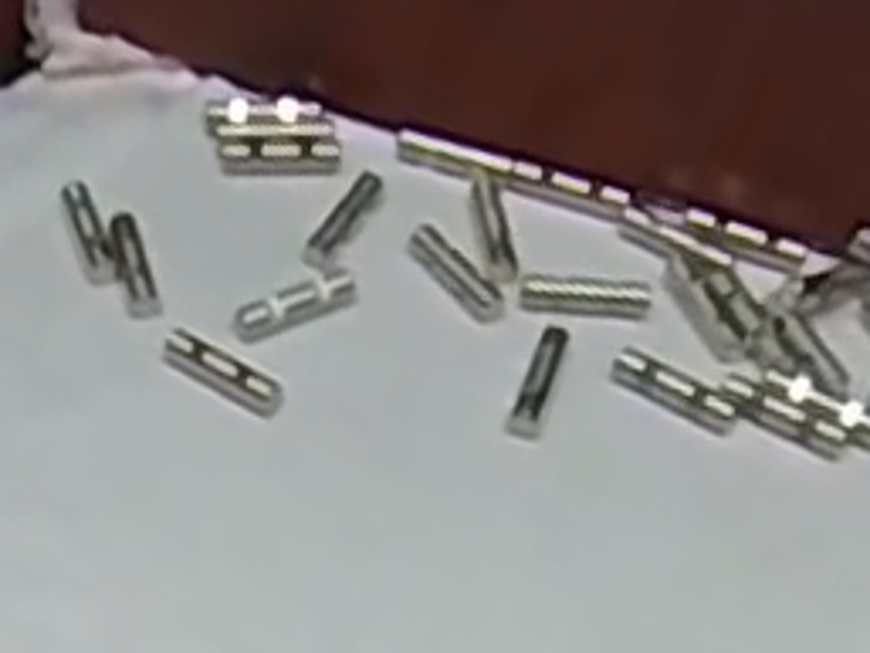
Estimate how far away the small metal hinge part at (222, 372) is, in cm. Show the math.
Edges: (164, 339), (281, 405)
True size ≈ 2.1 cm
Apparent size = sqrt((281 - 164)^2 + (405 - 339)^2) = 134 px
Focal length ≈ 1950 px
Distance from the camera = focal length * true size / apparent size = 1950 * 2.1 / 134 = 30.6 cm
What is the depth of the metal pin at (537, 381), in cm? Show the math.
Edges: (557, 325), (519, 437)
True size ≈ 1.8 cm
Apparent size = sqrt((557 - 519)^2 + (437 - 325)^2) = 118 px
Distance from the camera = focal length * true size / apparent size = 1950 * 1.8 / 118 = 29.7 cm
